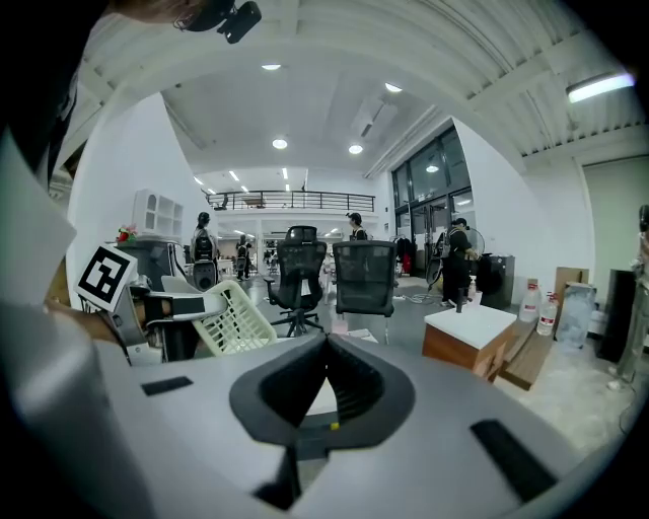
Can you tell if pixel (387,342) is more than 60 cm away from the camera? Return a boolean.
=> True
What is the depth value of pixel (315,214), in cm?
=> Around 632.2 cm.
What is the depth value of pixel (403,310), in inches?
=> Around 90.2 in.
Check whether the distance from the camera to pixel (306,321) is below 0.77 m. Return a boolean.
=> False
